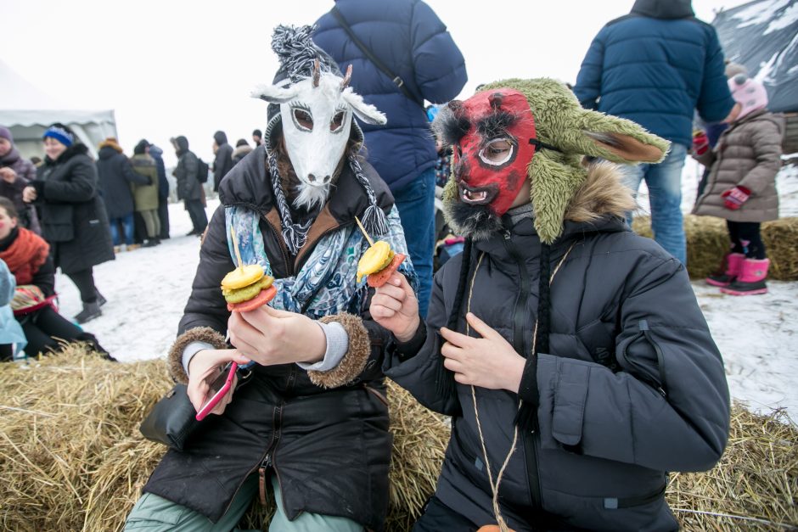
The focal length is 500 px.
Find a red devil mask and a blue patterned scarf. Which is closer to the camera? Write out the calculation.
Red devil mask: pixel (493, 148), depth ≈ 84.2 cm
Blue patterned scarf: pixel (319, 267), depth ≈ 99.5 cm
Depths: 84.2 < 99.5
Closer to the camera: red devil mask
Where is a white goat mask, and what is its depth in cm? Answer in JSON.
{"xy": [317, 127], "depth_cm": 101.2}
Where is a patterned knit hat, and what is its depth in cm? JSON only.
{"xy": [289, 75], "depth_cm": 103.2}
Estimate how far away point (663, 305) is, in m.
0.734
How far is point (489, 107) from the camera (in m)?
0.835
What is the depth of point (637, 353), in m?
0.733
